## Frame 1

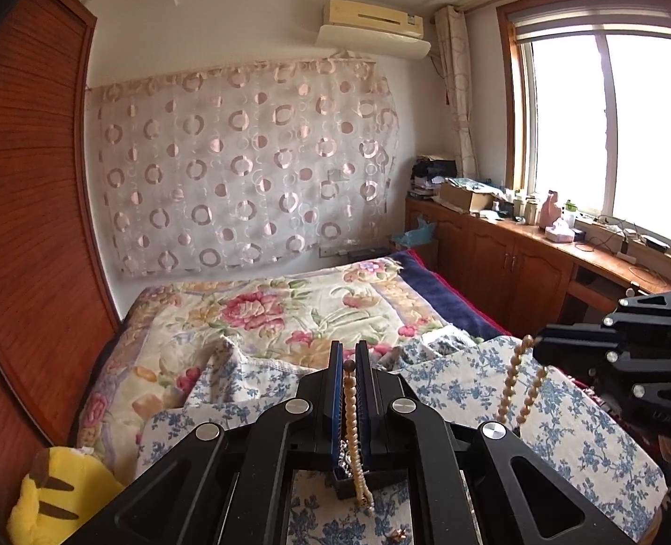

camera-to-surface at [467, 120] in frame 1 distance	1.83 m
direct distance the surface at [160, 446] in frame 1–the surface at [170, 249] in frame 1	1.90 m
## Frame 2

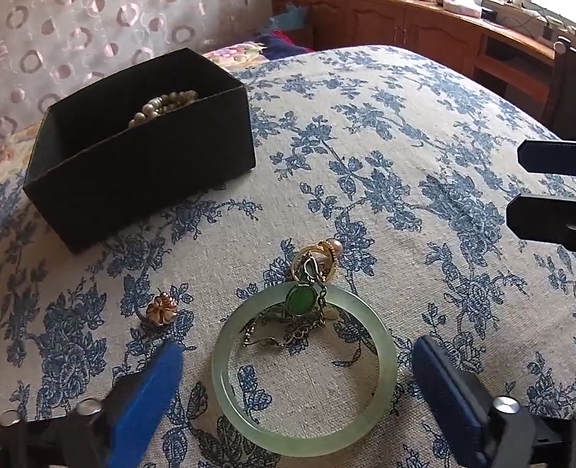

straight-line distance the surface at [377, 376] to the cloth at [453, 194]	0.12 m
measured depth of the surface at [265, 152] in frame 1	1.87 m
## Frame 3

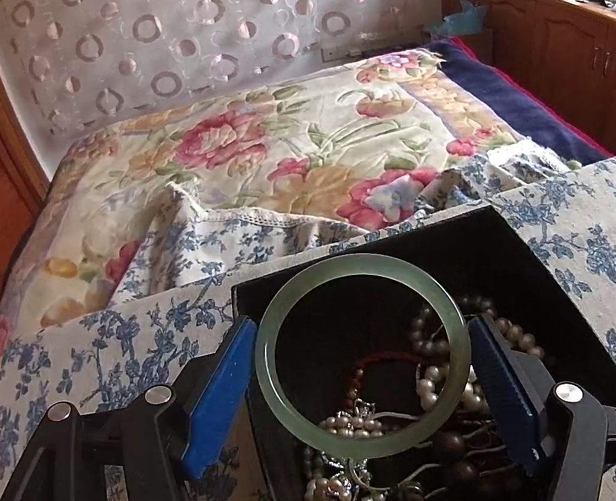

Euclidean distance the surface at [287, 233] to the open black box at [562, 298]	0.55 m
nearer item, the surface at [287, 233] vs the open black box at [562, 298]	the open black box at [562, 298]
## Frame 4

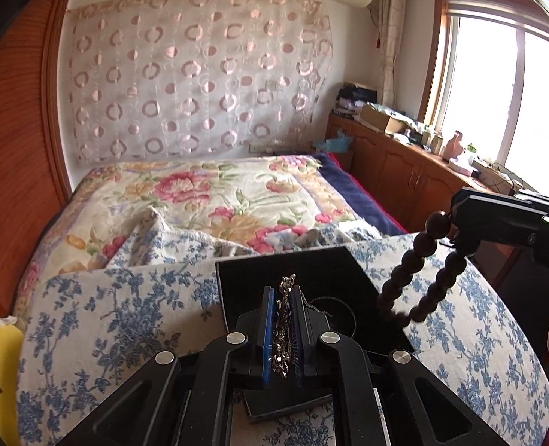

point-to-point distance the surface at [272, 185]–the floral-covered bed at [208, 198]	0.31 m
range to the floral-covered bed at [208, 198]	0.93 m
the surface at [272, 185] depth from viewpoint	1.08 m
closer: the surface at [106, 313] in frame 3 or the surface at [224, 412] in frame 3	the surface at [224, 412] in frame 3
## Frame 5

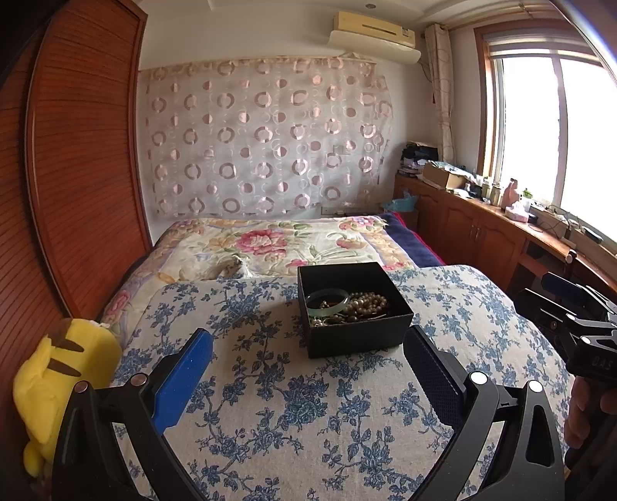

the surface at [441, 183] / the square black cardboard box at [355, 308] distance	1.75 m
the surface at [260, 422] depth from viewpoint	0.20 m
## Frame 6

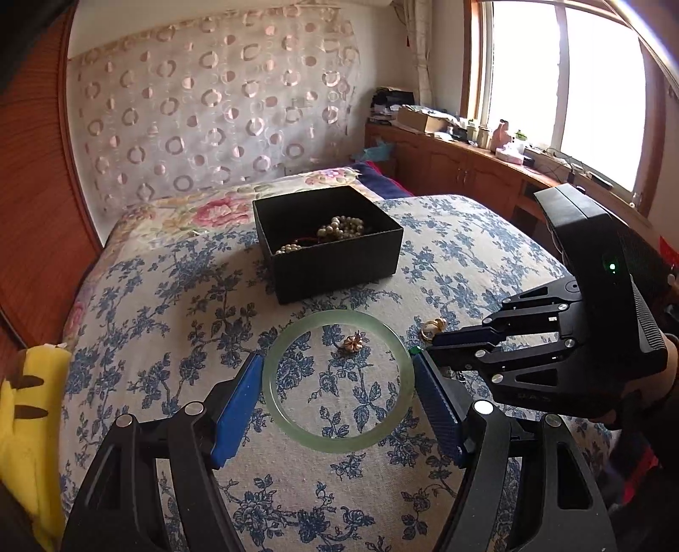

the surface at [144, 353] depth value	0.19 m
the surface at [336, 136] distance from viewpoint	1.96 m
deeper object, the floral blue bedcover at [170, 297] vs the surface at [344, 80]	the surface at [344, 80]
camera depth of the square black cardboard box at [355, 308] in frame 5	0.32 m
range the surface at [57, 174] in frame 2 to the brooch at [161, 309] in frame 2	0.09 m
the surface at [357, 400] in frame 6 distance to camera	0.17 m
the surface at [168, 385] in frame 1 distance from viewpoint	0.73 m
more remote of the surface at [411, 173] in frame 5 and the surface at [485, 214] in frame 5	the surface at [411, 173] in frame 5
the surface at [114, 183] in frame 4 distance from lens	0.91 m
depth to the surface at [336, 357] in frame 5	0.28 m
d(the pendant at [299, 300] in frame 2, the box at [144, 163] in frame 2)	0.10 m
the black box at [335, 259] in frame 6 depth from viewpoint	0.23 m
